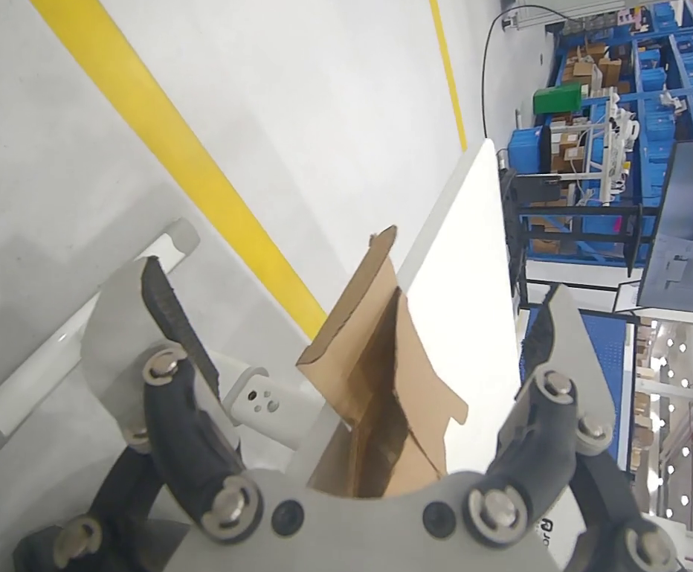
Point [537, 265] sits 354 centimetres from the camera.
The distance between the lens and point [651, 167] is 267 centimetres.
Relative to the camera, point [12, 436] sits at a depth of 53 centimetres.
Relative to the camera, point [124, 161] sits at a depth of 64 centimetres.
In terms of distance to the camera, between point [621, 186] and point [288, 308] the larger belongs to point [621, 186].
Along the camera's viewing axis, point [581, 158] is 301 centimetres out.
